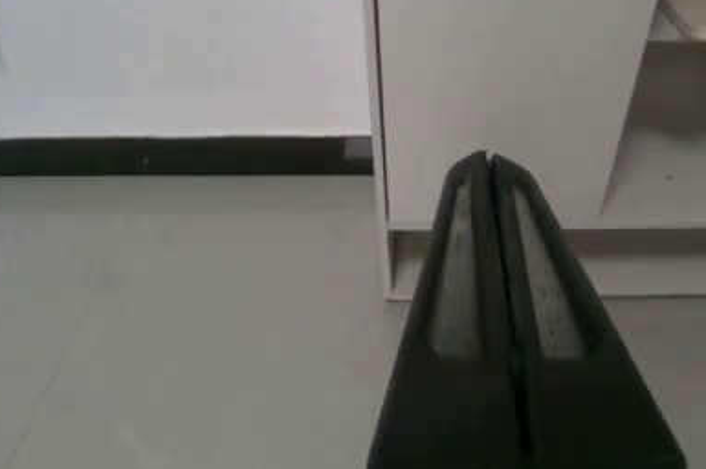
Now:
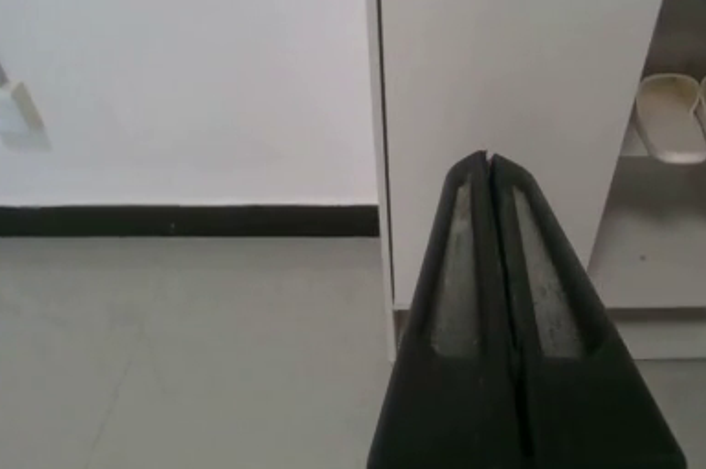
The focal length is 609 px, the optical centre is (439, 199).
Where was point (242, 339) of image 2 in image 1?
[219, 278]
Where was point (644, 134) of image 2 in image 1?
[675, 16]
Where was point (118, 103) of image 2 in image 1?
[78, 11]
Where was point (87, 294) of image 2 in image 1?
[46, 232]
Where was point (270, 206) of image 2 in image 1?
[252, 137]
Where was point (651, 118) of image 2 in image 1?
[682, 0]
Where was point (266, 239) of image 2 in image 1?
[249, 176]
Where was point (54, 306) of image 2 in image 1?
[9, 246]
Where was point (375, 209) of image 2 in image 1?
[368, 141]
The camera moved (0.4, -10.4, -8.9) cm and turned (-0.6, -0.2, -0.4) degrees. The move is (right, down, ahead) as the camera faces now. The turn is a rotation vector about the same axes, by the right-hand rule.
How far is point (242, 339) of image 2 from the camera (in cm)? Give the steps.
Match in image 1: (219, 278)
Lens distortion: small
Corrected for the turn = (219, 278) rotated by (0.6, 0.2, 0.4) degrees = (221, 270)
Shift in y = 270 - 339 = -69 px
Pixels from centre = 270 - 199 = 71 px
Depth = (focal length × move down - pixels from centre × move ahead) / shift = (609 × (-10.4) - 71 × (-8.9)) / (-69) = (-6333.6 - (-631.9)) / (-69) = -5701.7 / (-69) = 82.6 cm
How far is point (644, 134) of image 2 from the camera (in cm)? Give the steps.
Match in image 1: (675, 16)
Lens distortion: small
Corrected for the turn = (675, 16) rotated by (0.6, 0.2, 0.4) degrees = (680, 10)
Shift in y = 10 - 134 = -124 px
Pixels from centre = 10 - 199 = -189 px
Depth = (focal length × move down - pixels from centre × move ahead) / shift = (609 × (-10.4) - (-189) × (-8.9)) / (-124) = (-6333.6 - 1682.1) / (-124) = -8015.7 / (-124) = 64.6 cm
